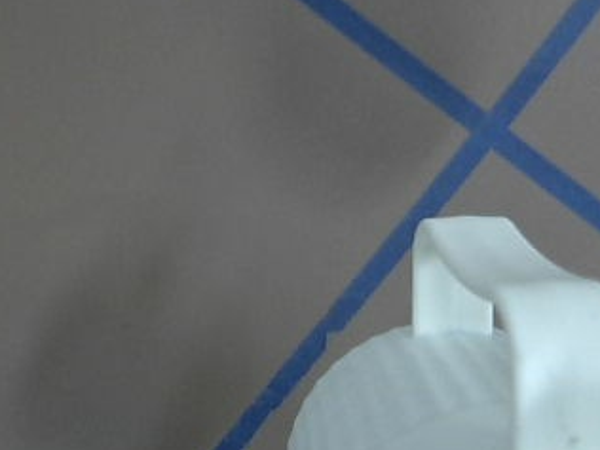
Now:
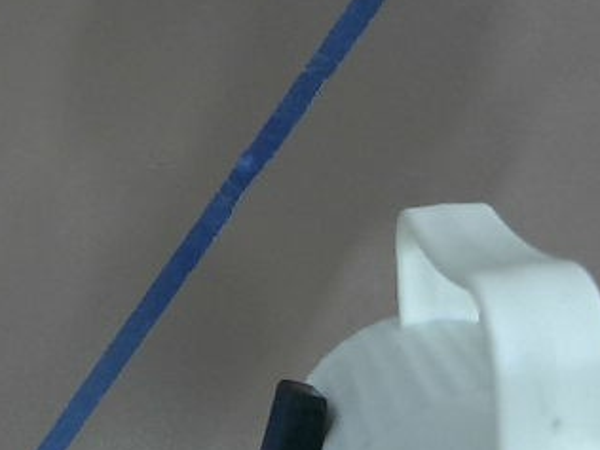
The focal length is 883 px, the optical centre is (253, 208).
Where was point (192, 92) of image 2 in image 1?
[154, 415]
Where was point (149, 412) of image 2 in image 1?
out of view
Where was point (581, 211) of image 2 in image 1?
out of view
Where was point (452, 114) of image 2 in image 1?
hidden
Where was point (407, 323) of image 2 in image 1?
moved
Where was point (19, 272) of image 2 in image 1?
out of view
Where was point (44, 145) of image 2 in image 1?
out of view
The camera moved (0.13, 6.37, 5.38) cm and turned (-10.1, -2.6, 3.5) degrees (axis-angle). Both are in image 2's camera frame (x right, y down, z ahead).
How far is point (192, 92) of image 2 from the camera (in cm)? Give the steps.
In image 1: (154, 415)
Lens distortion: small
Without the rotation = (154, 415) rotated by (10.1, 2.6, -3.5) degrees = (204, 260)
Shift in y = 260 − 92 = 168 px
Pixels from centre = 260 − 208 = 52 px
Depth = (focal length × move down − pixels from centre × move ahead) / shift = (883 × 6.37 − 52 × 5.38) / 168 = (5624.71 − 279.76) / 168 = 5344.95 / 168 = 31.8 cm
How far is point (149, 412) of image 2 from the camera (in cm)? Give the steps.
In image 1: out of view, so can't triangulate
Estimated depth ≈ 36.4 cm
